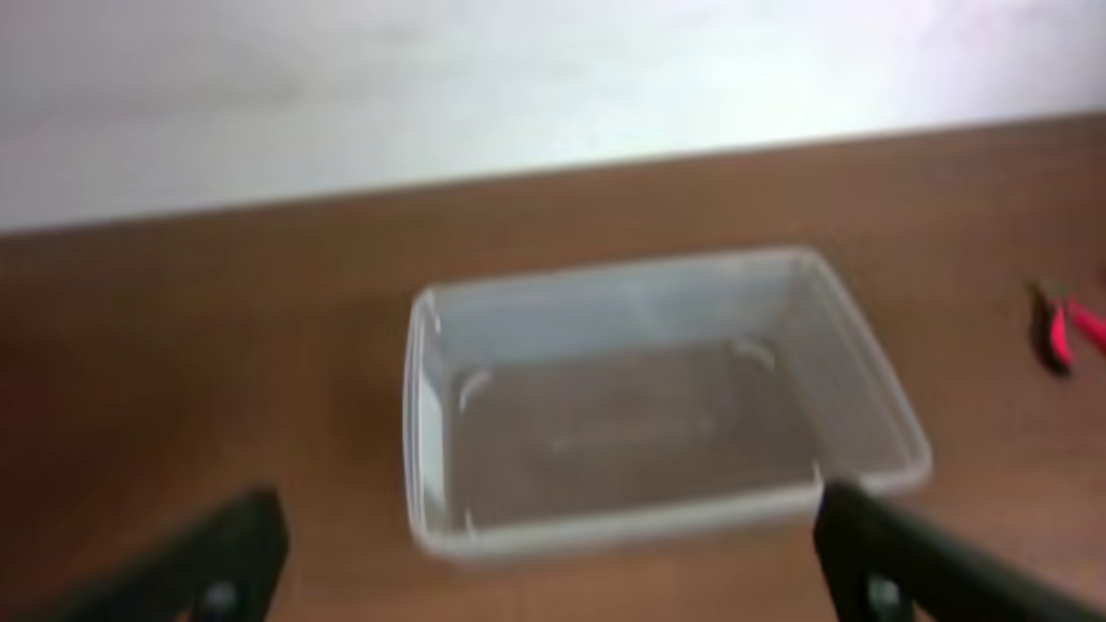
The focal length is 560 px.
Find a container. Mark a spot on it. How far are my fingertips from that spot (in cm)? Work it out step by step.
Where the fingertips would meet: at (549, 511), depth ≈ 9.5 cm
Container: at (647, 396), depth ≈ 47.1 cm
Ahead = object depth − fingertip depth = 47.1 − 9.5 = 37.6 cm
Right of the fingertips ≈ 7.8 cm
Down from the fingertips ≈ 3.7 cm
Straight-line distance = √(ahead² + right² + down²) = √(37.6² + 7.8² + 3.7²) = 38.6 cm
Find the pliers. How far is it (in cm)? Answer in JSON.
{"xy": [1055, 311], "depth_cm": 51.8}
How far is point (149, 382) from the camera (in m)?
0.480
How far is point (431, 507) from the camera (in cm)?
34.0
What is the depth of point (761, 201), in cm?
61.2
